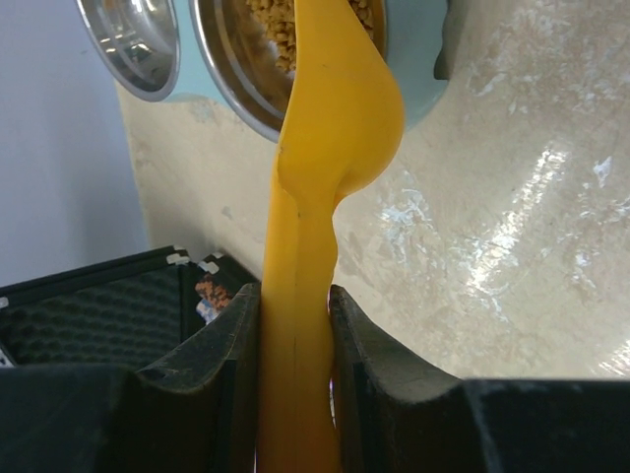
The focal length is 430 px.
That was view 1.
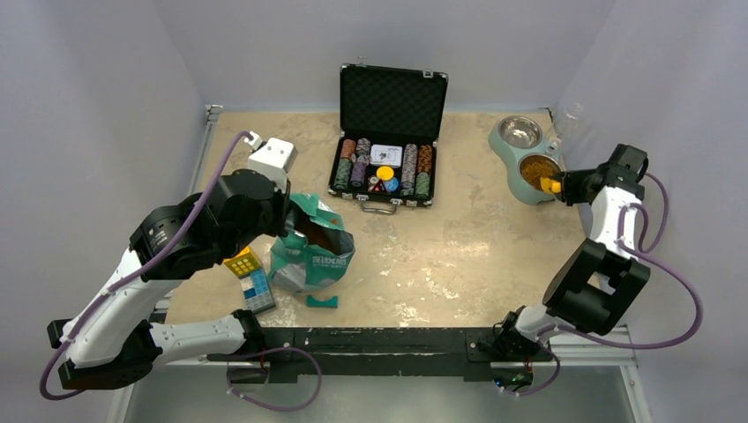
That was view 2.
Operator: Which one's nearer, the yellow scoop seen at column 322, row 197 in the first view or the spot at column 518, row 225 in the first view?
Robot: the yellow scoop seen at column 322, row 197 in the first view
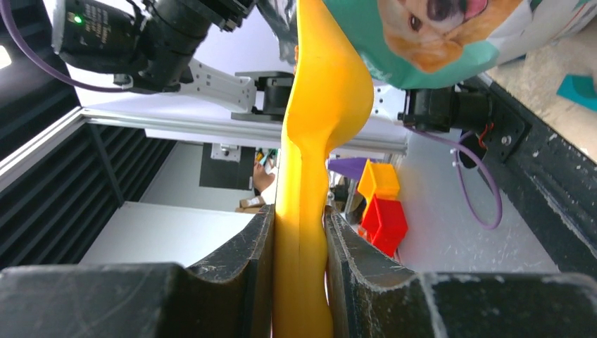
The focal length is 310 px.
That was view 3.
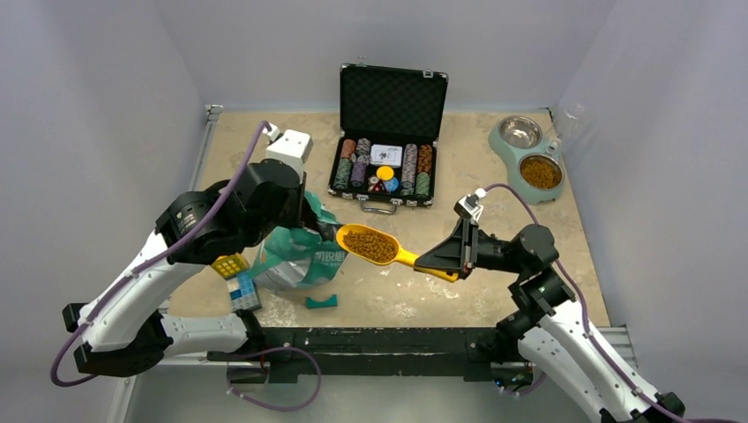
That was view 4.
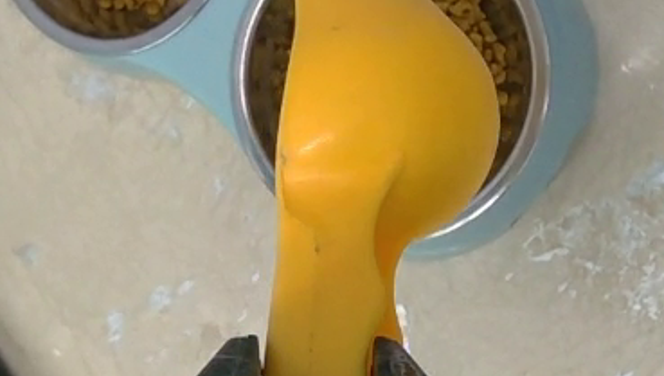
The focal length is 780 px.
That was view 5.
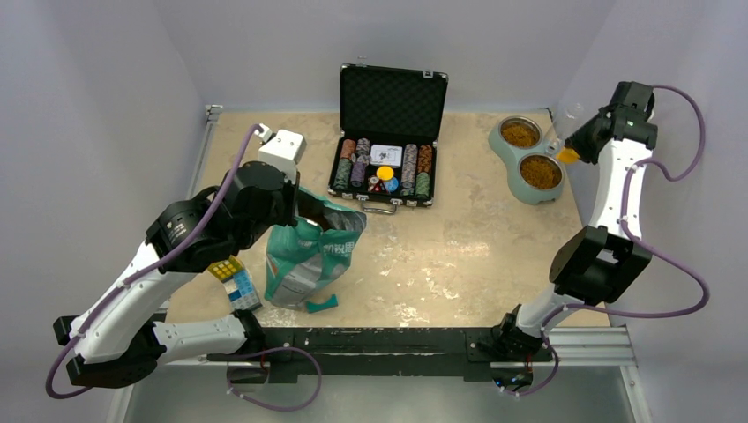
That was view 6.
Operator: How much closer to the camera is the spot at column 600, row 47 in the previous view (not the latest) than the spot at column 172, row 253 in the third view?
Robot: 2412 millimeters
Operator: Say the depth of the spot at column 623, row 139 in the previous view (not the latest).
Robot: about 349 millimeters
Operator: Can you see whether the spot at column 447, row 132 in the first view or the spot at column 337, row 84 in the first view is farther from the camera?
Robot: the spot at column 447, row 132 in the first view
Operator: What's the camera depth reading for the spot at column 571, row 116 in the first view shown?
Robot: about 209 millimeters
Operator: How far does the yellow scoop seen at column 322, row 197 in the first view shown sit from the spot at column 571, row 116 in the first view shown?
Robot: about 147 millimeters
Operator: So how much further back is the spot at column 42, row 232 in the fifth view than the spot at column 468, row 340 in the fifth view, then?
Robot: about 74 millimeters
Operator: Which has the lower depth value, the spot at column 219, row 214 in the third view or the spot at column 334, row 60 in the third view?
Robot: the spot at column 334, row 60 in the third view
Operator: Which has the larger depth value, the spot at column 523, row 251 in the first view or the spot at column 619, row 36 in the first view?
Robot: the spot at column 523, row 251 in the first view
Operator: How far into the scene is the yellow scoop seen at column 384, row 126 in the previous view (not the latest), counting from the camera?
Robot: about 151 millimeters
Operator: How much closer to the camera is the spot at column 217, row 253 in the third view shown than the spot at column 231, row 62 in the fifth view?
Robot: 259 millimeters
